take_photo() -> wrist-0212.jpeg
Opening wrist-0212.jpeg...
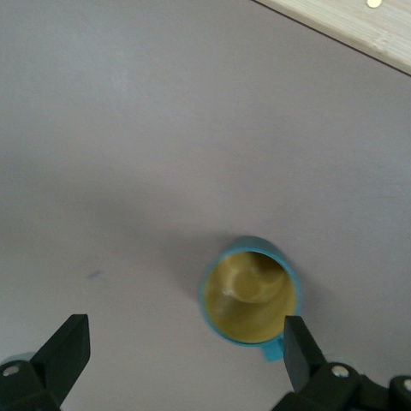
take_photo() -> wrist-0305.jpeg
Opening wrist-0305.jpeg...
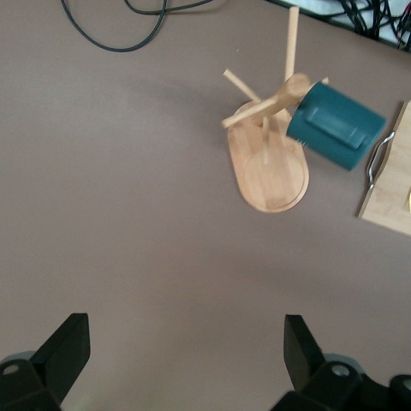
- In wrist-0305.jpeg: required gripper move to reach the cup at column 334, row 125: Right 5.9 inches, up 5.4 inches, forward 8.5 inches.
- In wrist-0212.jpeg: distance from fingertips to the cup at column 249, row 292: 8.1 inches.
